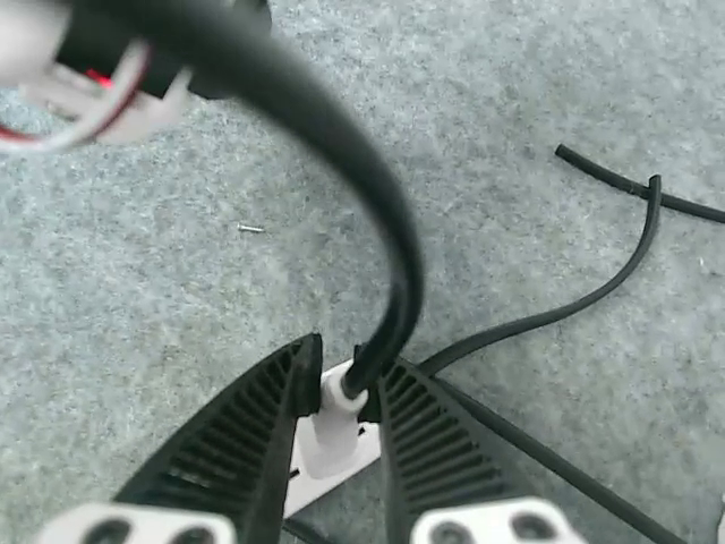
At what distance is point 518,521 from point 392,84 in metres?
0.182

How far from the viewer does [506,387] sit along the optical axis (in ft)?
0.572

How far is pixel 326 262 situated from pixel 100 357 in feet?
0.268

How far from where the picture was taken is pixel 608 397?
0.175 meters

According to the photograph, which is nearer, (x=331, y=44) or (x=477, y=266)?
(x=477, y=266)

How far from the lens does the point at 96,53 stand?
83 millimetres

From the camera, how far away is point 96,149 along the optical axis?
197mm

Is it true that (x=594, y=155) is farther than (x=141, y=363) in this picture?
Yes

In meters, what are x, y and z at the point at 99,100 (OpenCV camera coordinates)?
(-0.047, -0.030, 0.088)

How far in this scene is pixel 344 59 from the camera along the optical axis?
218 millimetres

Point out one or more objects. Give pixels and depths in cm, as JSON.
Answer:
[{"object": "white plug", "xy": [330, 428], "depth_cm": 12.7}, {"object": "grey table", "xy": [543, 79], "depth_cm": 21.9}]

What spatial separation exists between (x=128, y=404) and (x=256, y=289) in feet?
0.179

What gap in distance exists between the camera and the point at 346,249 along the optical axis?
7.41 inches

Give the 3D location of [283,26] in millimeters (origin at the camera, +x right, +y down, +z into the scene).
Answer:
(-39, -106, 221)

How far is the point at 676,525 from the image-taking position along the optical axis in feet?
0.532

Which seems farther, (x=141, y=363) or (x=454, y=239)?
(x=454, y=239)

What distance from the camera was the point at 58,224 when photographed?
0.609 ft

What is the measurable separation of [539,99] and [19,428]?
226 mm
